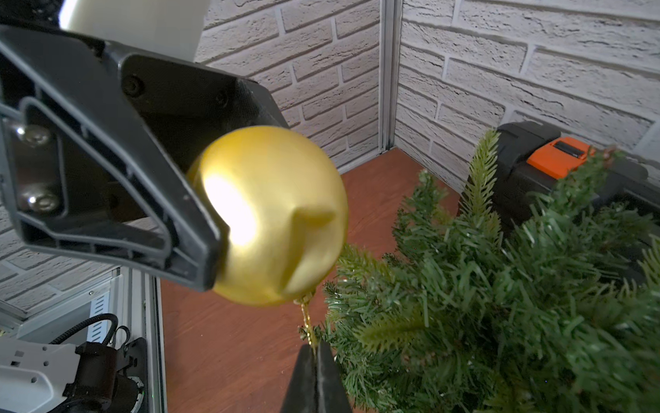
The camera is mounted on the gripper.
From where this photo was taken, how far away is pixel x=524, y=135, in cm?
30.7
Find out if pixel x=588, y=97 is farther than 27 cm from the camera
Yes.
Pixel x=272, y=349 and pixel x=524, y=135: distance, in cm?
47.3
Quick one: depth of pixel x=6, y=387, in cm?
29.5
